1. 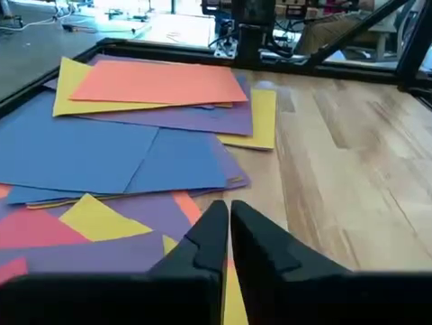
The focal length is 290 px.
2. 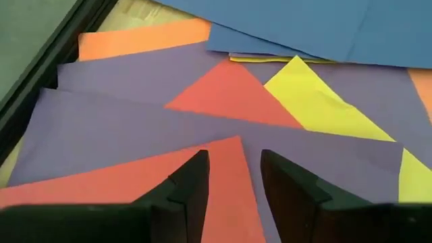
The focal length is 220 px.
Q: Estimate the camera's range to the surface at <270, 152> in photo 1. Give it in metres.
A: 0.392 m.
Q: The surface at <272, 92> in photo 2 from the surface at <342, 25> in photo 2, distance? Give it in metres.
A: 0.089 m.
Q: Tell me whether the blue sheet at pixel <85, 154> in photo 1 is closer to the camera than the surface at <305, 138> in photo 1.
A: Yes.
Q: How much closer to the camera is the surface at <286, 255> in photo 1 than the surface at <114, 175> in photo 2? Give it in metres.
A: 0.117 m.
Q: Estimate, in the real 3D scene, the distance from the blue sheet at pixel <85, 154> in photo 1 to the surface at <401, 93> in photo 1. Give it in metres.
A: 0.642 m.
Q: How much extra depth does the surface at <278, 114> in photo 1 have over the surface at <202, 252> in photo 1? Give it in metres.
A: 0.424 m.
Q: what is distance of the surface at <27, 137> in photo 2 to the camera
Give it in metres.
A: 0.203 m.
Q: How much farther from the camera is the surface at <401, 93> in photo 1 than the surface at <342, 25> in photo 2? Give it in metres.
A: 0.444 m.
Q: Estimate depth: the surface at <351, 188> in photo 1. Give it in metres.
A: 0.341 m.
